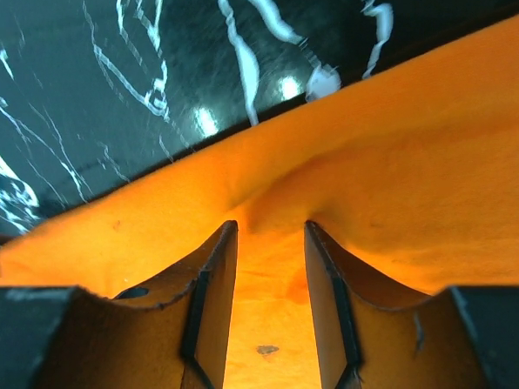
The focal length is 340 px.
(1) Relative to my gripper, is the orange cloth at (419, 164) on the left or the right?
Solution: Right, as far as I can tell.
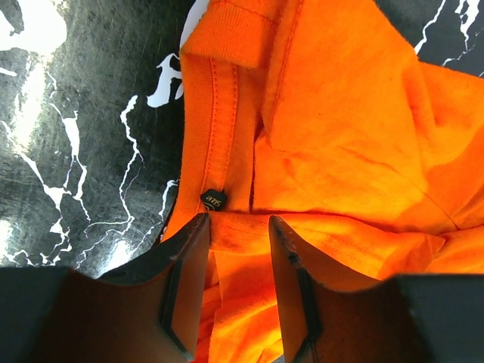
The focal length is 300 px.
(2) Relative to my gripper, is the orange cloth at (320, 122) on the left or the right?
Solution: Right, as far as I can tell.
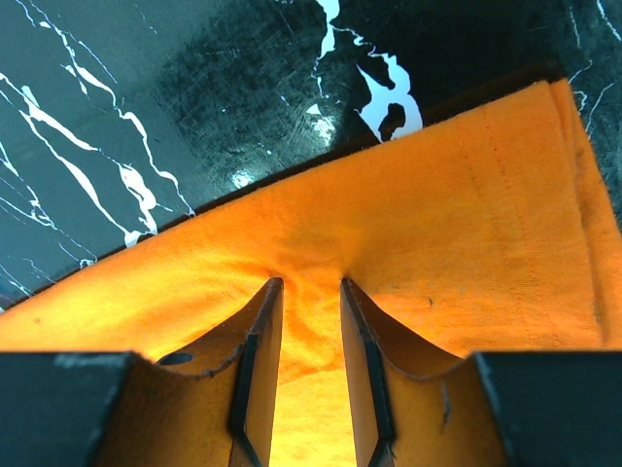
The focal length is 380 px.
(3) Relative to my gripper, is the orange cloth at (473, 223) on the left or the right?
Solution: Right, as far as I can tell.
